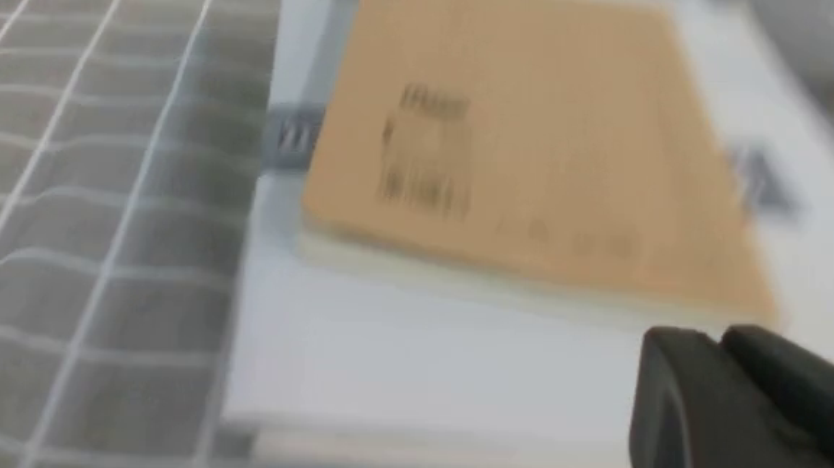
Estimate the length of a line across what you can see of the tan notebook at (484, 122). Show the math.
Actual size ~ 14.1 cm
Endpoints: (334, 93), (728, 171)
Size in the image = sqrt((728 - 334)**2 + (171 - 93)**2) = 402 px
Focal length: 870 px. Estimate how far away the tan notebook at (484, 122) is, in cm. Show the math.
Depth = focal length * actual size / size in the image = 870 * 14.1 / 402 = 30.5 cm
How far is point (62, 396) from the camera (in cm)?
27.2
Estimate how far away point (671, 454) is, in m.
0.100
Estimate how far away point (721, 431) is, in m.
0.086
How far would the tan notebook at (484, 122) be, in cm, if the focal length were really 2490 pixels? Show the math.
Depth = focal length * actual size / size in the image = 2490 * 14.1 / 402 = 87.3 cm
